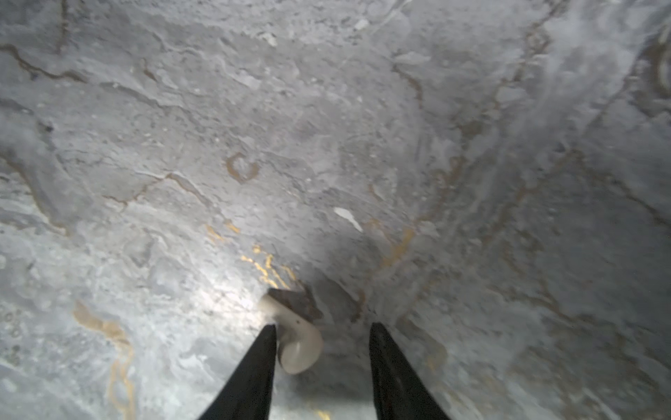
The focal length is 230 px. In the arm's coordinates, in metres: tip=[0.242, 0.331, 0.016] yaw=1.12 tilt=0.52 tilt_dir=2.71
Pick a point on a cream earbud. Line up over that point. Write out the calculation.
Cream earbud: pixel (298, 345)
Where the gripper would land: (326, 332)
Error right in the picture ≈ -0.012 m
Error up in the picture ≈ -0.005 m
Picture right, in the arm's axes = (cos(yaw), sin(yaw)) = (cos(1.12), sin(1.12)) = (0.436, 0.900)
Picture up, in the arm's axes = (-sin(yaw), cos(yaw)) = (-0.900, 0.436)
Move = error right × picture right + error up × picture up = -0.012 × (0.436, 0.900) + (-0.005) × (-0.900, 0.436) = (-0.001, -0.013) m
New position = tip + move = (0.242, 0.331) + (-0.001, -0.013) = (0.241, 0.318) m
Length of the move = √((-0.001)² + (-0.013)²) = 0.013 m
Lined up before the move (within 0.02 m)? 0.013 < 0.02, so yes
